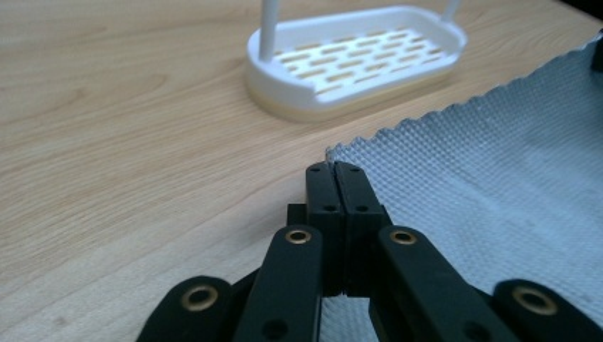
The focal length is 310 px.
Prompt: Depth reading at the spot at pixel [342, 153]? No need to be exact.
Response: Around 137 mm.

Prompt: What's the straight distance from the spot at pixel [246, 116] over to the spot at pixel [110, 187]? No need to be exact.
Response: roughly 76 mm

Prompt: distance camera the spot at pixel [576, 180]
No need to be exact.
Response: 175 mm from the camera.

Prompt: What depth does the camera see the spot at pixel [47, 126] at? No need to be exact.
Response: The camera is 146 mm from the spot at pixel [47, 126].

Prompt: Depth to the spot at pixel [246, 116], please. No need to be exact.
Response: 173 mm from the camera.

